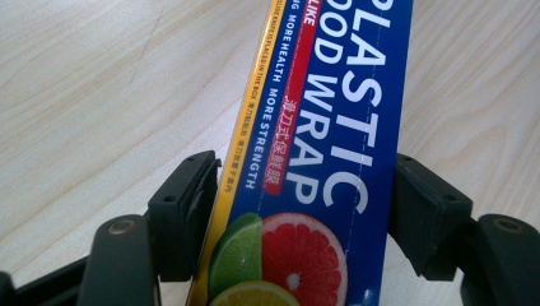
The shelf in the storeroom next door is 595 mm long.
How far from the camera would you say the long blue wrap box @ (321,153) is?
Answer: The distance from the camera to the long blue wrap box @ (321,153) comes out to 8.2 centimetres.
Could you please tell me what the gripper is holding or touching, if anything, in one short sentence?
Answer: The gripper is holding a blue box of plastic food wrap.
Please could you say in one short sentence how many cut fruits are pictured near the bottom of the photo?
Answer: There are three cut fruits pictured.
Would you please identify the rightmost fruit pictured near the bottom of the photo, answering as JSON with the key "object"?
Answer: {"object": "grapefruit"}
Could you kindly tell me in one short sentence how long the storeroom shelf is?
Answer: The storeroom shelf is 595 mm long.
How much farther off is point (419,129) than point (182,204)?
Answer: Point (419,129) is more remote from the camera than point (182,204) by 8.5 centimetres.
Point (442,42) is how far from the camera?
Answer: The distance between the lens and point (442,42) is 16.8 centimetres.
